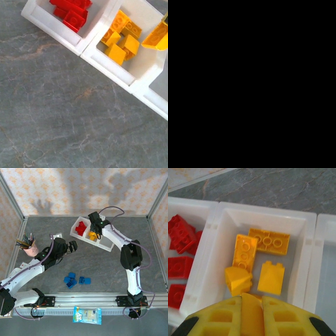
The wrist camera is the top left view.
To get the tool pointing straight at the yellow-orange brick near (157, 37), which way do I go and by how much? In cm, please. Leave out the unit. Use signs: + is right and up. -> 10.9, 0.3
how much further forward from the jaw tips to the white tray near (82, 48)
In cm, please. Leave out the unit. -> 23.7
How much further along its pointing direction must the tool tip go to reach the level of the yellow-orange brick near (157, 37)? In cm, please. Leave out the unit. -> 18.3
